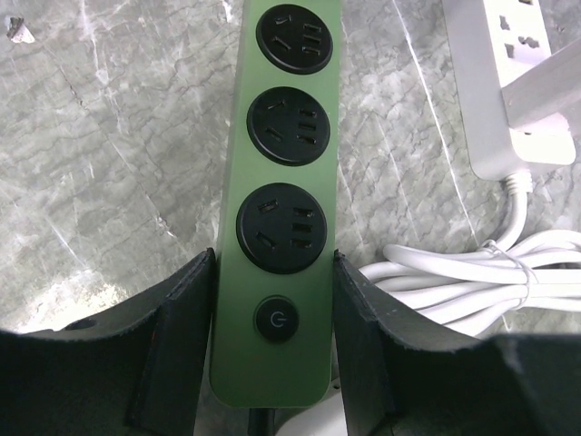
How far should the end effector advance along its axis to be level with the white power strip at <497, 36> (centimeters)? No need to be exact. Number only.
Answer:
14
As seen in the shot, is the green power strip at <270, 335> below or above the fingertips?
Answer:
below
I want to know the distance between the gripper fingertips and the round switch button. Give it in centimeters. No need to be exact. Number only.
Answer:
3
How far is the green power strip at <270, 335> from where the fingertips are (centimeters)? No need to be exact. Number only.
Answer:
3
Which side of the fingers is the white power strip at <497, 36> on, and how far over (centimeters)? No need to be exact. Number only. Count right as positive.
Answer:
13
